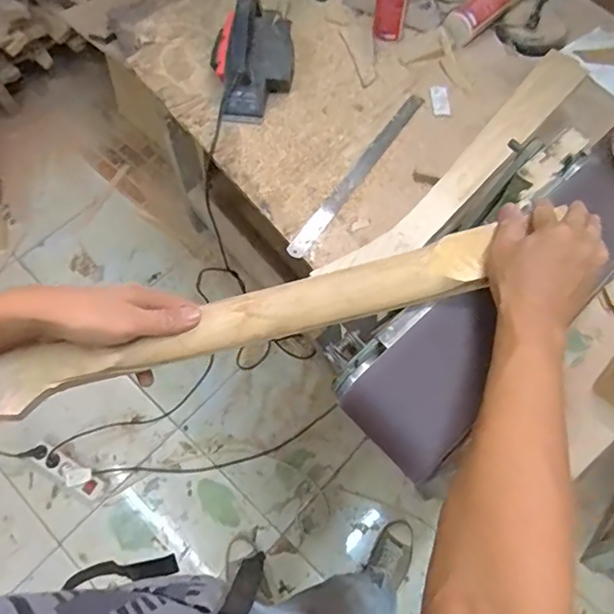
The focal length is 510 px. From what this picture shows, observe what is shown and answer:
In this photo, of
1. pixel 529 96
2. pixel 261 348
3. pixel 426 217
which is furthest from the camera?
pixel 261 348

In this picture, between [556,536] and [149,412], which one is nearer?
[556,536]

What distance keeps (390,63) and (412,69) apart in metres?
0.05

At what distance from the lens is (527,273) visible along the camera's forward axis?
0.44 m

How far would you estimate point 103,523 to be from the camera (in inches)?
52.18

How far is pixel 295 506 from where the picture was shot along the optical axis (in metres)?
1.35

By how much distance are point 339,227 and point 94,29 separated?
1.36 metres

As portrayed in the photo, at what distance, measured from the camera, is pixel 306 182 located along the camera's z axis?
2.947 feet

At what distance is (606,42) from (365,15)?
1.656 ft

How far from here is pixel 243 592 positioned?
46.8 centimetres

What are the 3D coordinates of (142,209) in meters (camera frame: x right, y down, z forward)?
(-0.565, -0.337, 1.751)

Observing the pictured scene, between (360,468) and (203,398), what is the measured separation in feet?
1.58

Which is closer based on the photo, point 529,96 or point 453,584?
point 453,584

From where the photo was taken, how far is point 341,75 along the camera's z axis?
1011 mm

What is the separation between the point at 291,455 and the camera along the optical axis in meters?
1.40

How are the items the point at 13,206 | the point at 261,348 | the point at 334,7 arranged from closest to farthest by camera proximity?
the point at 334,7
the point at 261,348
the point at 13,206

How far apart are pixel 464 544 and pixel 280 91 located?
863 millimetres

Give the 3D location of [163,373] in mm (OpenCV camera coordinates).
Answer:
(-410, 189, 1455)

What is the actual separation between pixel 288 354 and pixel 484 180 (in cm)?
88.1

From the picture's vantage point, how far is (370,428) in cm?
47.3

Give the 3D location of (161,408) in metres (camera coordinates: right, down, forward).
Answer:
(-0.411, 0.288, 1.445)

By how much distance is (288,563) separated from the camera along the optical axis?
127.5cm

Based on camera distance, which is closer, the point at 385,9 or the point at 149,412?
the point at 385,9
